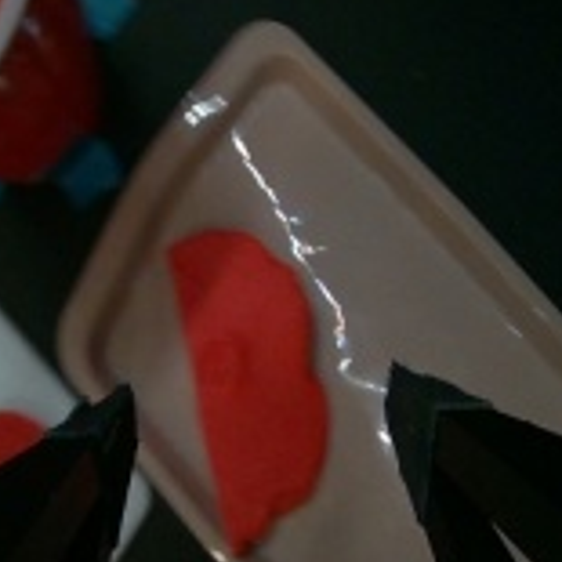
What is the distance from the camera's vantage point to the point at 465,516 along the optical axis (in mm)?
120

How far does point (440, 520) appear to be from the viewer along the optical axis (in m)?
0.121

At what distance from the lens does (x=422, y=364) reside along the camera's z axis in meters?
0.278

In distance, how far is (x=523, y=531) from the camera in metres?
0.091

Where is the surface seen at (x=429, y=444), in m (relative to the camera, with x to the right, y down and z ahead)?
(0.032, 0.026, 0.123)

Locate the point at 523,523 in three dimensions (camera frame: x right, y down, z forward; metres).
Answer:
(0.038, 0.029, 0.091)

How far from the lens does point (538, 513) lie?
0.087 m

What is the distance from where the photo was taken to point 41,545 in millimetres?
83

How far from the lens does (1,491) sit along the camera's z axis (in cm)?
8.8

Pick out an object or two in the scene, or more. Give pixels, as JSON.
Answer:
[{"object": "pink tray", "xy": [458, 310]}]

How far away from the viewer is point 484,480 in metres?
0.102
